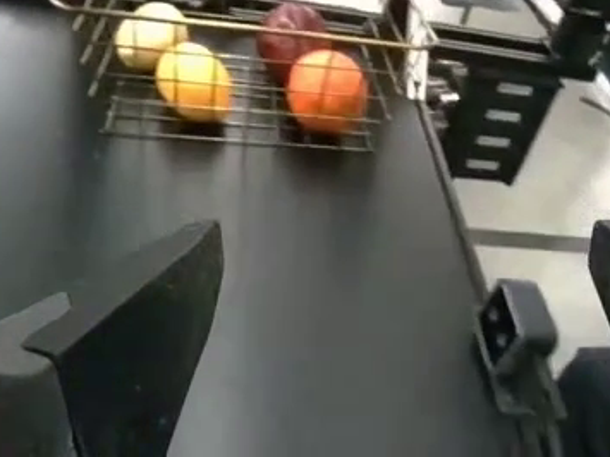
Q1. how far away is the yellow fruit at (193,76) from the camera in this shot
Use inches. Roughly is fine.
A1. Estimated at 18 inches.

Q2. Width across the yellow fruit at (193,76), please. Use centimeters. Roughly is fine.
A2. Approximately 7 centimeters.

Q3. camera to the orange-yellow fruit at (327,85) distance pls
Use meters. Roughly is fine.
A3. 0.48 meters from the camera.

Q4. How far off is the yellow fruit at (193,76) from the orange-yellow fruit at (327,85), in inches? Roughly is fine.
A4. About 4 inches.

